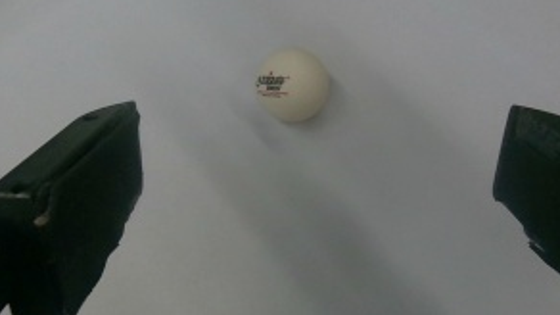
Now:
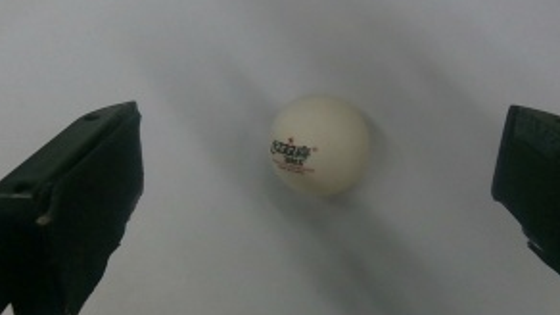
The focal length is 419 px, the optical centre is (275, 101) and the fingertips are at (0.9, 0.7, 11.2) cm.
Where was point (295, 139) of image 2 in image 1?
[274, 71]
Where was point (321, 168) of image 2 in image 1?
[293, 91]
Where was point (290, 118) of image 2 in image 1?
[269, 61]
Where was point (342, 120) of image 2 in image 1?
[305, 61]
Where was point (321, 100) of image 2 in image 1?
[291, 50]
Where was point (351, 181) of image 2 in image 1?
[315, 107]
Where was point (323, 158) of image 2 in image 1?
[294, 84]
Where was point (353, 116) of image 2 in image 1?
[314, 61]
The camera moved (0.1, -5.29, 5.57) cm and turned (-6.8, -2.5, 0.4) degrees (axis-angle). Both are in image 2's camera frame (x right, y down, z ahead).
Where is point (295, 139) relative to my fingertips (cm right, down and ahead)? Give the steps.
In image 1: (274, 71)
Lens distortion: small
Without the rotation = (274, 71) rotated by (6.8, 2.5, -0.4) degrees = (292, 20)
Parallax in y = 20 - 139 = -119 px
Pixels from centre = 20 - 101 = -81 px
Depth = (focal length × move down - pixels from centre × move ahead) / parallax = (419 × (-5.29) - (-81) × 5.57) / (-119) = (-2216.51 - (-451.17)) / (-119) = -1765.34 / (-119) = 14.8 cm
Right of the camera = (x - centre x) × depth / focal length = (295 - 275) × 14.8 / 419 = 0.7 cm
Down from the camera = (y - centre y) × depth / focal length = (139 - 101) × 14.8 / 419 = 1.3 cm
From the fingertips = (right, down, depth) - fingertips = (0.7, 1.3, 14.8) - (0.9, 0.7, 11.2) = (-0.2, 0.6, 3.6) cm
Would the fingertips close on that exact spot? no
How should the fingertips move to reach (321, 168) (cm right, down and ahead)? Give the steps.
In image 1: (293, 91)
Lens distortion: small
Without the rotation = (293, 91) rotated by (6.8, 2.5, -0.4) degrees = (311, 41)
Parallax in y = 41 - 168 = -127 px
Pixels from centre = 41 - 101 = -60 px
Depth = (focal length × move down - pixels from centre × move ahead) / parallax = (419 × (-5.29) - (-60) × 5.57) / (-127) = (-2216.51 - (-334.2)) / (-127) = -1882.31 / (-127) = 14.8 cm
Right of the camera = (x - centre x) × depth / focal length = (321 - 275) × 14.8 / 419 = 1.6 cm
Down from the camera = (y - centre y) × depth / focal length = (168 - 101) × 14.8 / 419 = 2.4 cm
From the fingertips = (right, down, depth) - fingertips = (1.6, 2.4, 14.8) - (0.9, 0.7, 11.2) = (0.7, 1.7, 3.6) cm
Would the fingertips close on that exact spot? no
